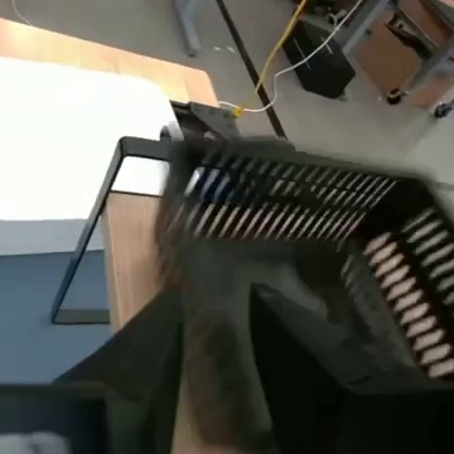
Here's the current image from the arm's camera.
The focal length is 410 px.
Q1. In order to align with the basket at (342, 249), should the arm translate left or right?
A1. Right.

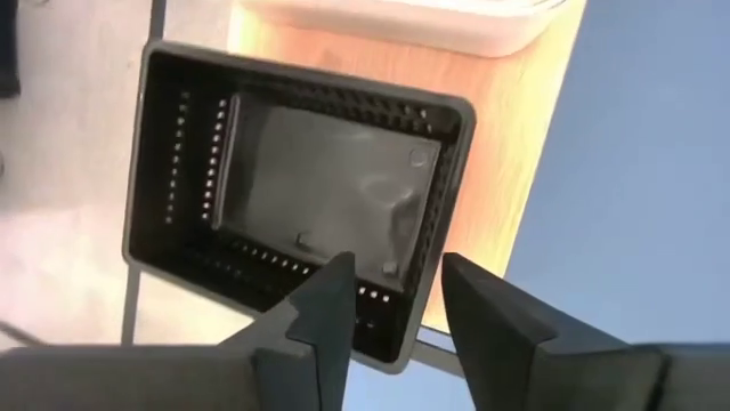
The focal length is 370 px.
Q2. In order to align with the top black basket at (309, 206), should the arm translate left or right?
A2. Left.

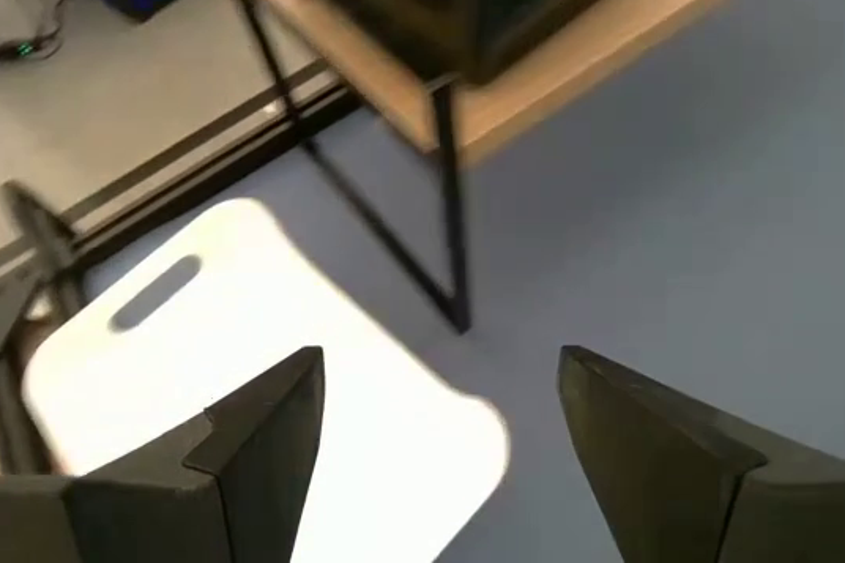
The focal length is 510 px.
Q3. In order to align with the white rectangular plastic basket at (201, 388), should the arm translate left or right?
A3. Left.

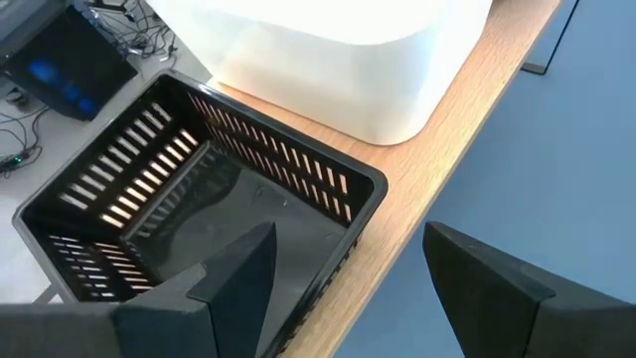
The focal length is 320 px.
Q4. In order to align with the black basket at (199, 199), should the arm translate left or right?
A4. Left.

